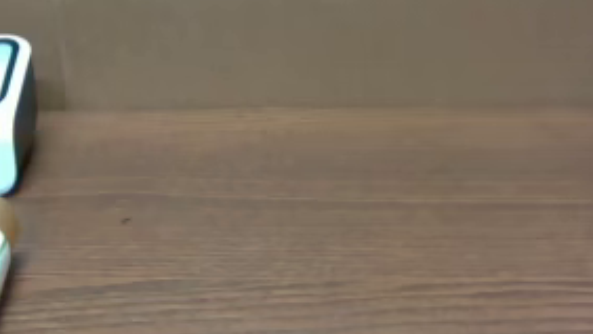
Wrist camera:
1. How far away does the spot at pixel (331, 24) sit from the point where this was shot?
about 0.610 m
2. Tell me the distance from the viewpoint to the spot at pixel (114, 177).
about 0.519 m
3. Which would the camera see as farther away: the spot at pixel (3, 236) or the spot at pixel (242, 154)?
the spot at pixel (242, 154)
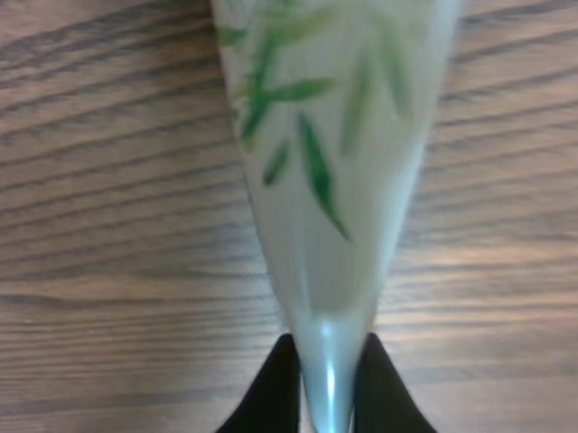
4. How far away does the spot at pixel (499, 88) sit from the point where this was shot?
about 0.106 m
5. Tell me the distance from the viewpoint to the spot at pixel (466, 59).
about 0.103 m
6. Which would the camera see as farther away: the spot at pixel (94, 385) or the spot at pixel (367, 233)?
the spot at pixel (94, 385)
